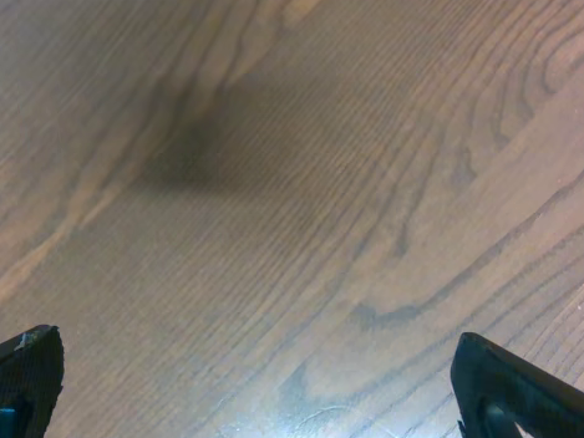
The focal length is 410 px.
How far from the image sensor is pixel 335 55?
0.315 meters

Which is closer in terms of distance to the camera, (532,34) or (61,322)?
(61,322)

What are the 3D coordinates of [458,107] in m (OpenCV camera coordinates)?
(0.122, -0.082, 0.310)

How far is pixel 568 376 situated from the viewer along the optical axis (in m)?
0.281

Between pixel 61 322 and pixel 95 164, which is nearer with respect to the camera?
pixel 61 322

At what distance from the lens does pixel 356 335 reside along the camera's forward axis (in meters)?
0.280

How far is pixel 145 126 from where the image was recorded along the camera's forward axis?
0.302m

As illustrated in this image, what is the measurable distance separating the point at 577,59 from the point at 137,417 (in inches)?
16.11

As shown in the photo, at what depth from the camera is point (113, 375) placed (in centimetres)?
27.1

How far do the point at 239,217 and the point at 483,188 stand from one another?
0.575ft

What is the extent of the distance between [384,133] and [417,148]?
0.026 metres

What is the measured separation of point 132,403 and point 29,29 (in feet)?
1.022

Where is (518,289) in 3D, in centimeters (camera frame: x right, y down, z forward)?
(15.3, 4.8, 28.9)

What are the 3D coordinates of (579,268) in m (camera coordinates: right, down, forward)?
(0.195, 0.033, 0.293)

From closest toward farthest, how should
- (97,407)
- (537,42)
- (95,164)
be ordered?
(97,407) → (95,164) → (537,42)

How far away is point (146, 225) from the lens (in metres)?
0.289

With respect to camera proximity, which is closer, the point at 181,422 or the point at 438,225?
the point at 181,422

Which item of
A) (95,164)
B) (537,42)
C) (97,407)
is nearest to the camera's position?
(97,407)

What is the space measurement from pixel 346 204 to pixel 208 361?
5.77 inches

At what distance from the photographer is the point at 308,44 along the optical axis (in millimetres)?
316

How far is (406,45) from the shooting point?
0.318 metres

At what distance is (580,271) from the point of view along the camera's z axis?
29.3 cm

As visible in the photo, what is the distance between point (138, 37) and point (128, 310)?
0.216 metres
